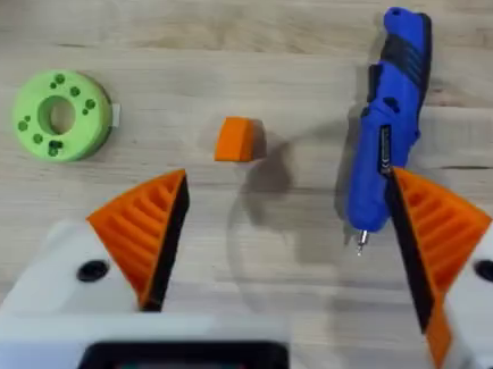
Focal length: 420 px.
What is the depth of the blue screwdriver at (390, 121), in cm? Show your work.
Physical size ≈ 19.9 cm
Endpoints: (371, 231), (409, 12)
Size in pixels = √((409 - 371)² + (231 - 12)²) = 222 px
Depth = focal length · physical size / size in pixels = 420 · 19.9 / 222 = 37.6 cm
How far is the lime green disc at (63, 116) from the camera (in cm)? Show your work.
Physical size ≈ 9.3 cm
Endpoints: (13, 116), (111, 116)
Size in pixels = 111 - 13 = 98 px
Depth = focal length · physical size / size in pixels = 420 · 9.3 / 98 = 39.9 cm
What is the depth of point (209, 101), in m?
0.412
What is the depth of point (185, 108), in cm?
41.2
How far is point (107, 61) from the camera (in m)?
0.415
